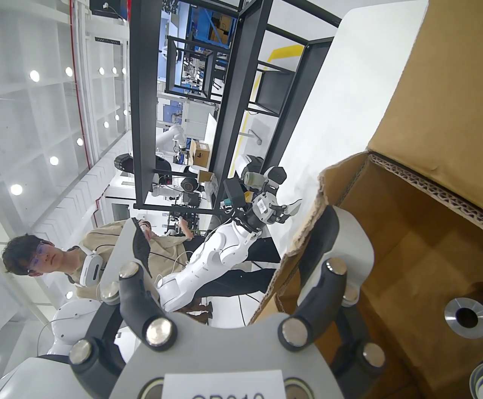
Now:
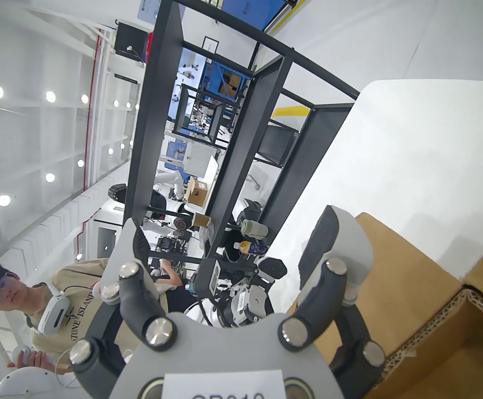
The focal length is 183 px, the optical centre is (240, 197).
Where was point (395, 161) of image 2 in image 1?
[370, 88]
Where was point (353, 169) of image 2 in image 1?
[336, 102]
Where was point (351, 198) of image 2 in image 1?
[333, 130]
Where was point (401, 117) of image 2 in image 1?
[376, 44]
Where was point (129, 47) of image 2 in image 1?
[105, 5]
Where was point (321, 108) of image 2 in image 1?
[315, 44]
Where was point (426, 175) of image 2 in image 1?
[394, 96]
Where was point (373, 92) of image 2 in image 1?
[353, 21]
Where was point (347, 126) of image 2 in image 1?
[331, 60]
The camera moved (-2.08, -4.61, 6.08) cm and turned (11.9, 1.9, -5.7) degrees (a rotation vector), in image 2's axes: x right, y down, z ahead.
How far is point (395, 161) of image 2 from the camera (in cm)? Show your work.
In image 1: (370, 88)
Lens distortion: too large to triangulate
Depth by eye ≈ 30.0 cm
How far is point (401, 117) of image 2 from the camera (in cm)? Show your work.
In image 1: (376, 44)
Lens distortion: too large to triangulate
Depth by eye ≈ 30.4 cm
